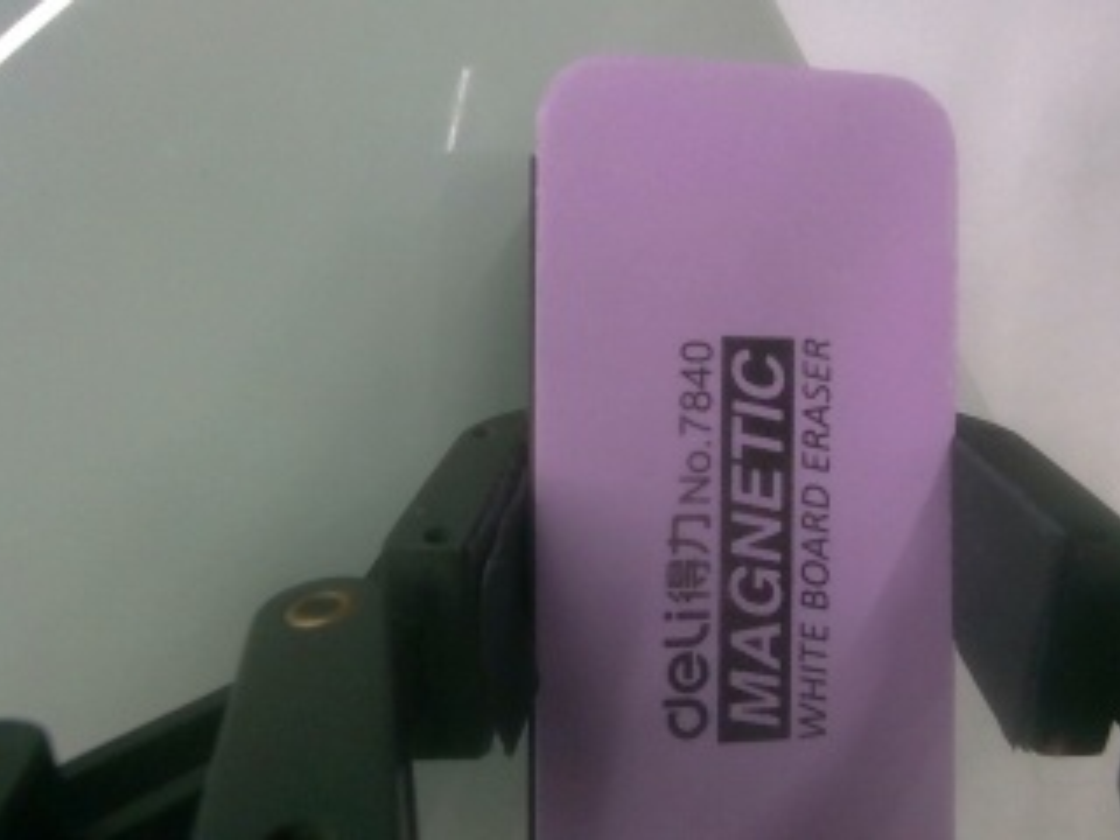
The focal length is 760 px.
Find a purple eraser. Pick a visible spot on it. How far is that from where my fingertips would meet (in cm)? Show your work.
Where the fingertips would meet: at (723, 470), depth ≈ 11.4 cm
Purple eraser: at (747, 183), depth ≈ 8.7 cm
Ahead = object depth - fingertip depth = 8.7 - 11.4 = -2.7 cm
Right of the fingertips ≈ 0.1 cm
Down from the fingertips ≈ -3.5 cm
Total distance = √(ahead² + right² + down²) = √((-2.7)² + 0.1² + (-3.5)²) = 4.4 cm
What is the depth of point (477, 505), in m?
0.078
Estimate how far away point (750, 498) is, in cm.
8.6
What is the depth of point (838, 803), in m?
0.086
